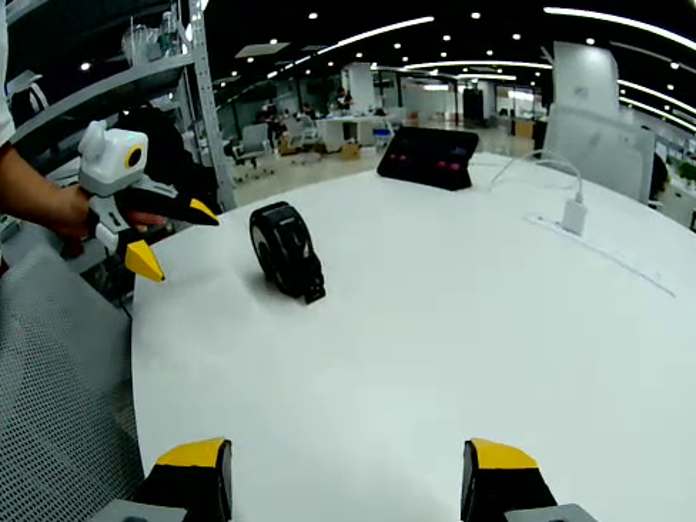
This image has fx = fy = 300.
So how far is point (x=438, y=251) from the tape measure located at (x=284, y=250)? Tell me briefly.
Around 18.3 cm, point to point.
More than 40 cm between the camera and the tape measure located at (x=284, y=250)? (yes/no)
No
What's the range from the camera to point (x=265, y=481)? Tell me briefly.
Its depth is about 13.4 cm.
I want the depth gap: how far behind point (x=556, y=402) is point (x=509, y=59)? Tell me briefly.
Something like 393.1 cm.
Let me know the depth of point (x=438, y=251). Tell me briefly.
35.5 cm, roughly.
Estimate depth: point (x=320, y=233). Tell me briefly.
44.3 cm.
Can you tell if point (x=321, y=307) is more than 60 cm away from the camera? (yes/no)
No
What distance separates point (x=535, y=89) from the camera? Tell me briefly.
I'd estimate 387.6 cm.
